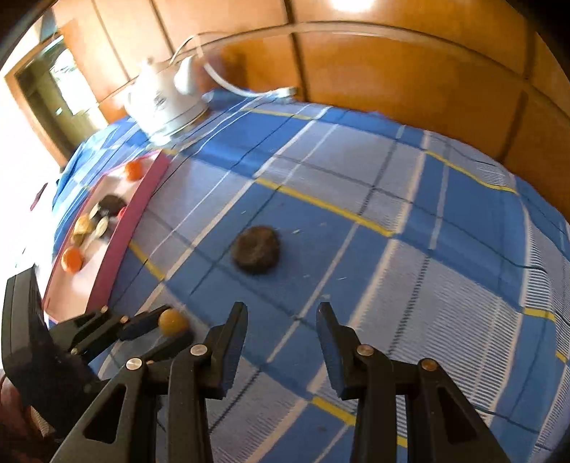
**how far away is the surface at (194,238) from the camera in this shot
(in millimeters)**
Roughly 223 mm from the viewpoint.

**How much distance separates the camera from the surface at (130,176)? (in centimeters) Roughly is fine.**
Its depth is about 30 cm.

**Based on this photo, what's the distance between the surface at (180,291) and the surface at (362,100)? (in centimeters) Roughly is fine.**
Somewhere around 40 cm.

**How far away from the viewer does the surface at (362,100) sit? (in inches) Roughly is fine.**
Roughly 13 in from the viewpoint.

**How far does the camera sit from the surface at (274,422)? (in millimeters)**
115 mm.

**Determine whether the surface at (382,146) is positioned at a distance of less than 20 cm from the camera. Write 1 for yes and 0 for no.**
0

